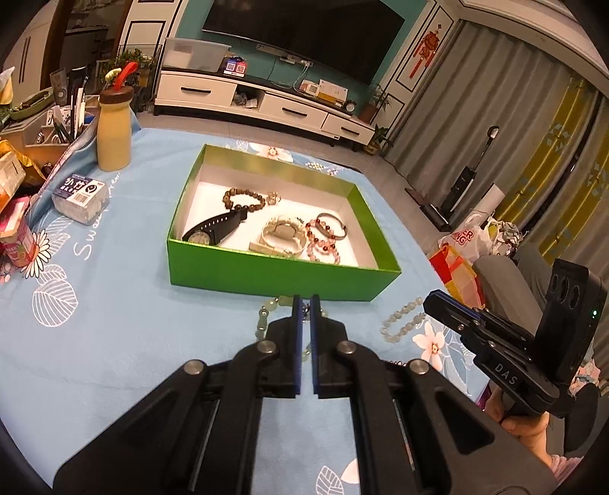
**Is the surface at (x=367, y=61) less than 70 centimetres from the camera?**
No

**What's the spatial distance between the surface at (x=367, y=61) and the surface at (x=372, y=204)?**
roughly 207.0 centimetres

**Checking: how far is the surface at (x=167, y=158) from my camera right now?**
36.6 centimetres, roughly.

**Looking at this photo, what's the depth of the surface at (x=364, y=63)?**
I'd say 172.9 centimetres.

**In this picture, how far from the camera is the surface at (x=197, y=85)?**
It's 127.5 centimetres away.

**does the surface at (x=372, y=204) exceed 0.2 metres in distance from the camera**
Yes

